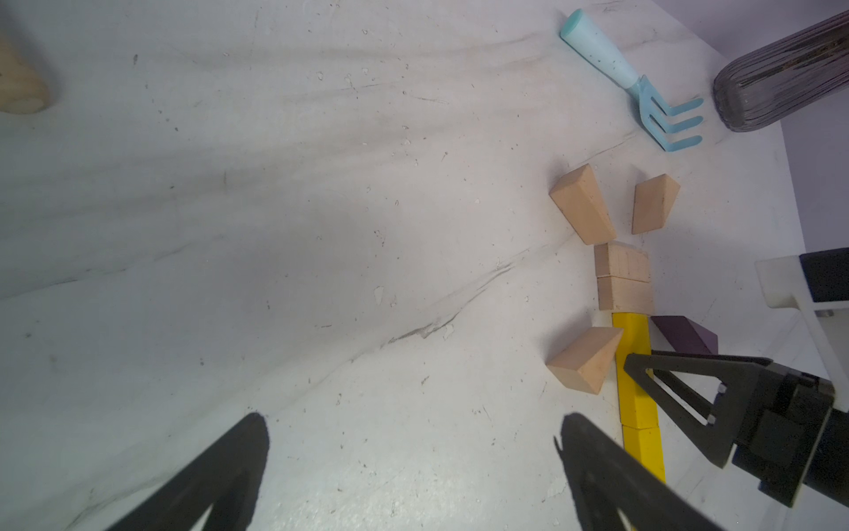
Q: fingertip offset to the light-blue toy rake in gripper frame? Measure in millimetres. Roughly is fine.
Roughly 169 mm right, 145 mm up and 308 mm forward.
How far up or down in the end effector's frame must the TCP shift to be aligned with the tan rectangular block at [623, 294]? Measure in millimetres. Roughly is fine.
The TCP, moving up or down in the end effector's frame to center on the tan rectangular block at [623, 294], needs to go 60 mm down.
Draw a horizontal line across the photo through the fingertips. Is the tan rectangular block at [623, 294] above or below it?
In the photo, the tan rectangular block at [623, 294] is above the fingertips.
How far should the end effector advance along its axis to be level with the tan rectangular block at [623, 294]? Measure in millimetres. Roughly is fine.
169 mm or so.
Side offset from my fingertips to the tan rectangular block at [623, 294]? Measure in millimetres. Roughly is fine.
That's 189 mm right.
